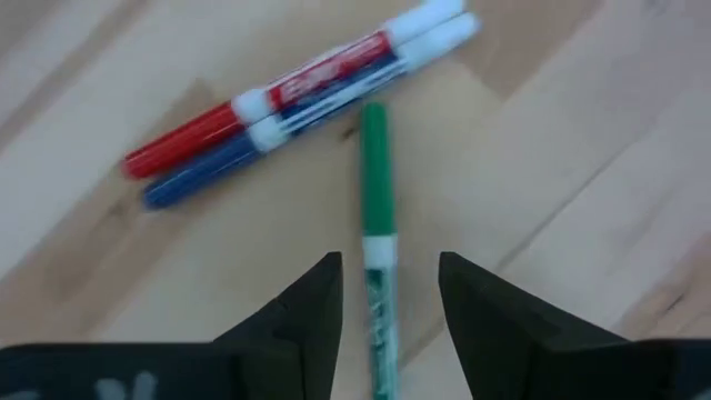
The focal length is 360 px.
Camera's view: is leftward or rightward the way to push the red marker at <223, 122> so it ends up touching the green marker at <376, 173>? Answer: Rightward
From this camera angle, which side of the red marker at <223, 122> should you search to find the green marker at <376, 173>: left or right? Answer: Right
